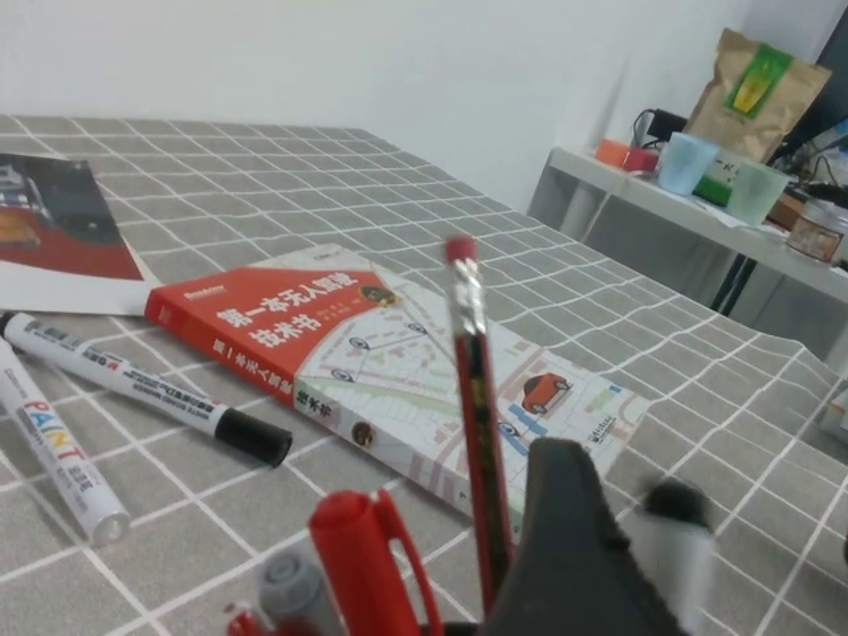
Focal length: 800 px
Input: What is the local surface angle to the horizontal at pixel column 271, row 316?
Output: 1°
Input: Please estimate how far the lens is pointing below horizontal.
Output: 25°
